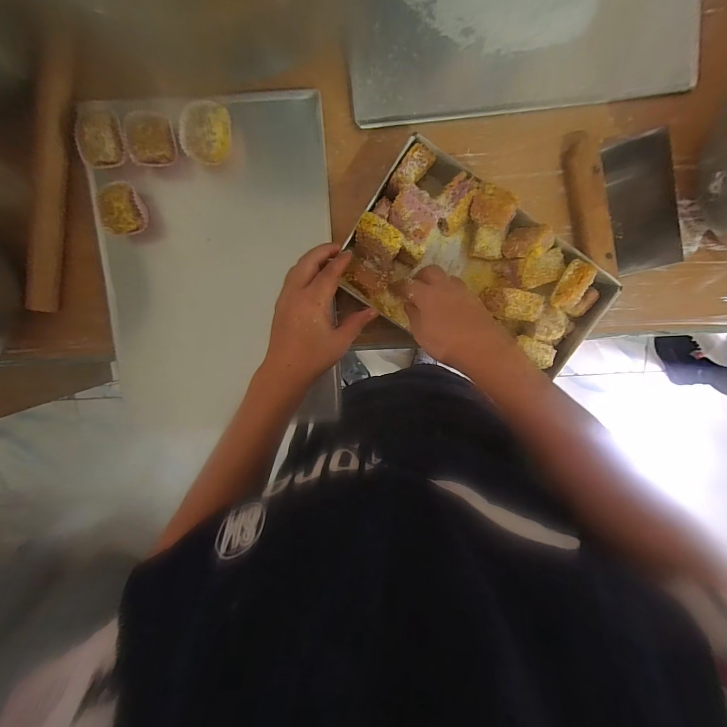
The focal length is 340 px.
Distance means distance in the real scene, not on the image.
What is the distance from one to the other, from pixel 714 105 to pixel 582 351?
3.205 feet

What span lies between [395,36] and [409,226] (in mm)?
201

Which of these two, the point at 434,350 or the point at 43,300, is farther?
the point at 43,300

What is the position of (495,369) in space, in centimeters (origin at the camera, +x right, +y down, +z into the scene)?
(10.9, 0.5, 27.7)

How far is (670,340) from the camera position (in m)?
1.25

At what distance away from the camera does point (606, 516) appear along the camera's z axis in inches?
8.96

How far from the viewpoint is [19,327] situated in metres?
0.37

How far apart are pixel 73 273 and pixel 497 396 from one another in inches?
18.96

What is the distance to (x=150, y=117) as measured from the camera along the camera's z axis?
33.9 cm

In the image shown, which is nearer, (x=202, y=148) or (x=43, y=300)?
(x=202, y=148)

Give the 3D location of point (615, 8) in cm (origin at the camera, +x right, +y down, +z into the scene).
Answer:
(25.6, -36.0, 34.2)

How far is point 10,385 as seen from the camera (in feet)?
2.73

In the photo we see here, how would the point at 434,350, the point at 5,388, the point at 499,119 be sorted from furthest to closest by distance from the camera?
1. the point at 5,388
2. the point at 499,119
3. the point at 434,350

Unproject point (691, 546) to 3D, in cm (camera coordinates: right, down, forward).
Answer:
(18.8, 10.5, 19.3)

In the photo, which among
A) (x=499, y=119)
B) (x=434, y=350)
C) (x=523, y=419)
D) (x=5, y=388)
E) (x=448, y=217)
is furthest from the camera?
(x=5, y=388)

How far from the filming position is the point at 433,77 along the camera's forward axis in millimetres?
351

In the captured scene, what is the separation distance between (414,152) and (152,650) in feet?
1.45

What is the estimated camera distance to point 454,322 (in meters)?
0.29

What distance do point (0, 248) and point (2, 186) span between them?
0.559 ft

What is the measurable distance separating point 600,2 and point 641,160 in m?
0.17

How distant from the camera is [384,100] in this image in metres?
0.35

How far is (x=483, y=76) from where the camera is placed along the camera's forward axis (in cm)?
35.4

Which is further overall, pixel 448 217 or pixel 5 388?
pixel 5 388
